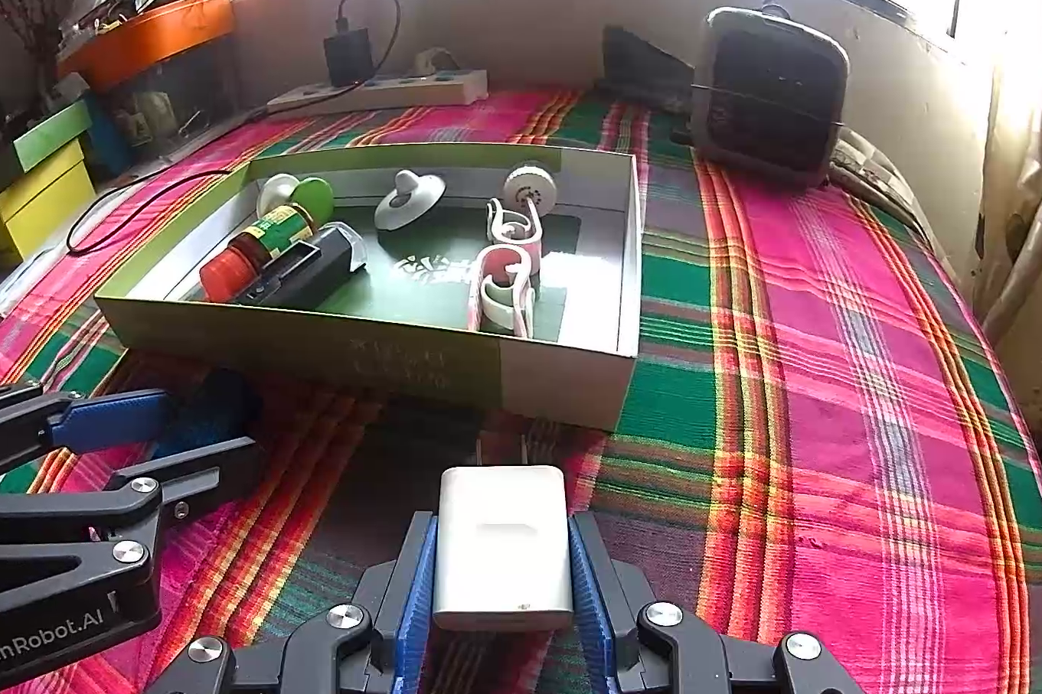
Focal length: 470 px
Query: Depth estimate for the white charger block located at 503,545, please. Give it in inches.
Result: 4.2 in
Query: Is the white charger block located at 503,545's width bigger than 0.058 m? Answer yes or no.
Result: No
